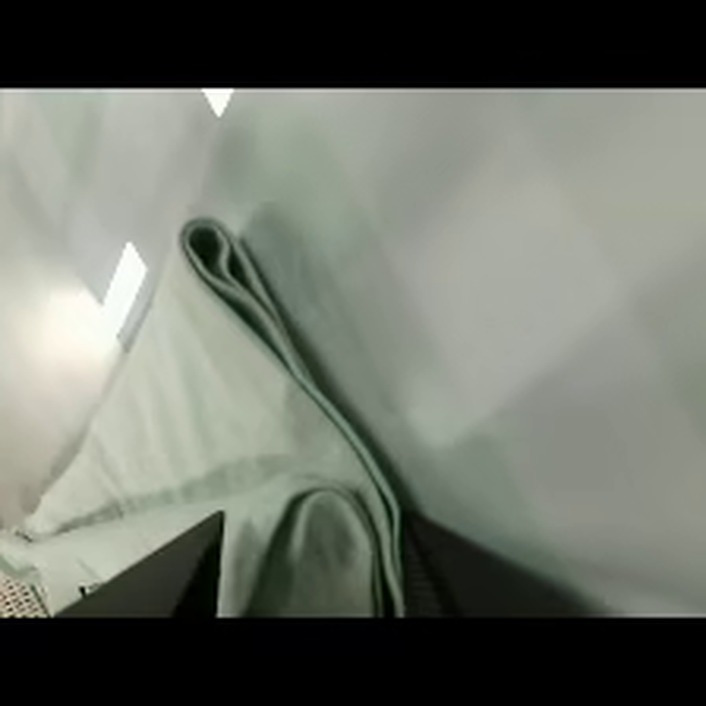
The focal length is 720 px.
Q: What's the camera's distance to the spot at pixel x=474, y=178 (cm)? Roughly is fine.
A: About 13 centimeters.
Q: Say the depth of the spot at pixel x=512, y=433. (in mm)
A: About 154 millimeters.
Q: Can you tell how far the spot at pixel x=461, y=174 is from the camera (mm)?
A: About 137 millimeters.
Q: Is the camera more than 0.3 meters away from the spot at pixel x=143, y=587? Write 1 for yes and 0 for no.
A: 0
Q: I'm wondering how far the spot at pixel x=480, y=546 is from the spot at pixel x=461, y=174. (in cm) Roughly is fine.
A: About 9 centimeters.
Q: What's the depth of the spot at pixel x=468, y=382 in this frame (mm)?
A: About 158 millimeters.
